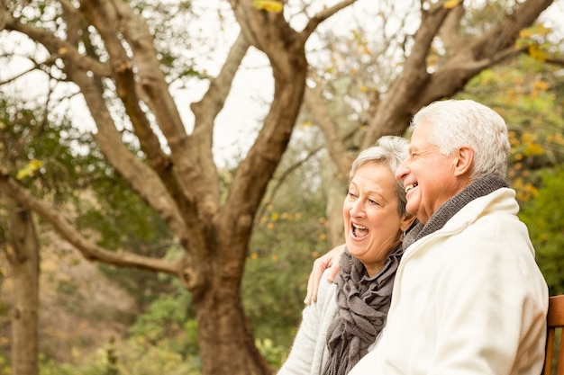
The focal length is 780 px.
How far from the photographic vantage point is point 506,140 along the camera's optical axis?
2.07m

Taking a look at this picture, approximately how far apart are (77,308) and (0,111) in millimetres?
15574

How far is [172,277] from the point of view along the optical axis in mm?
19891

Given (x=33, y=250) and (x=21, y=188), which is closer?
(x=21, y=188)

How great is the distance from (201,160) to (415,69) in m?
1.89

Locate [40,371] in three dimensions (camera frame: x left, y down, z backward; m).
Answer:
(4.97, 3.81, -15.98)

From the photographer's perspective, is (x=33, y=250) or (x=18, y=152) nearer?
(x=18, y=152)

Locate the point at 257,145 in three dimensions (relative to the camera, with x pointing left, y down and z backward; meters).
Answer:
(0.18, -0.31, -5.74)

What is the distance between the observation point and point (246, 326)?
20.5 ft

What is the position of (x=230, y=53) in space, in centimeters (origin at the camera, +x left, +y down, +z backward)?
(49, -127, -732)

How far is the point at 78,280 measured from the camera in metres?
22.3

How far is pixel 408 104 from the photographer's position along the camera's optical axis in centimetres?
597

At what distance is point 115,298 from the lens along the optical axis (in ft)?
79.9

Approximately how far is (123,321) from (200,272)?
59.8 feet

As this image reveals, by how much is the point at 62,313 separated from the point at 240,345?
63.2 feet

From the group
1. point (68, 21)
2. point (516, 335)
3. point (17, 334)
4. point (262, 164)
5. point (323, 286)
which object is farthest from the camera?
point (17, 334)

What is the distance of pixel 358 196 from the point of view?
104 inches

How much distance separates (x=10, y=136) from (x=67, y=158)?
0.66m

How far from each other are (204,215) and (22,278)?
14.6 ft

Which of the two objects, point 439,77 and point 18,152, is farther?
point 18,152

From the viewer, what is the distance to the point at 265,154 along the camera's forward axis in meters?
5.71

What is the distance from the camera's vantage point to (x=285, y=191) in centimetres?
1473

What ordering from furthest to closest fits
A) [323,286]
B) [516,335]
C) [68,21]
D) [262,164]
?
[68,21] > [262,164] > [323,286] > [516,335]
